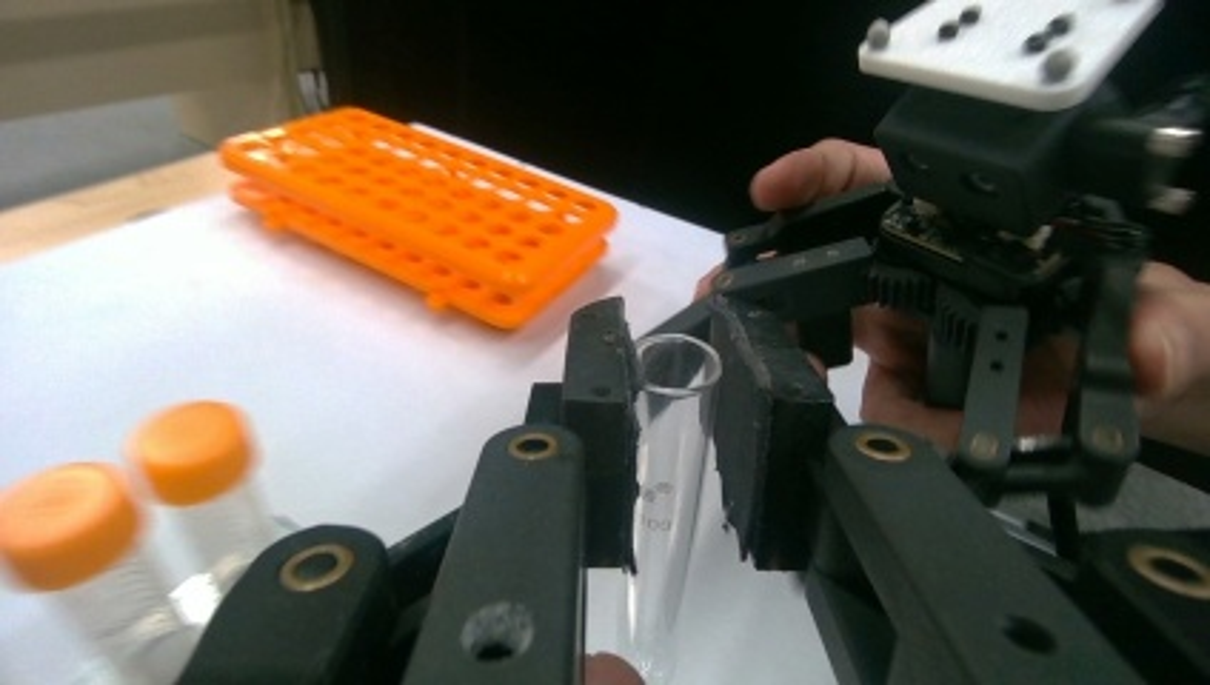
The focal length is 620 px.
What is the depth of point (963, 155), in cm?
15.9
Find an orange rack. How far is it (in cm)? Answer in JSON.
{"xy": [463, 224], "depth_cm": 36.9}
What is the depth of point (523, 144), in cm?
130.1
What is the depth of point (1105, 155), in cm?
14.8
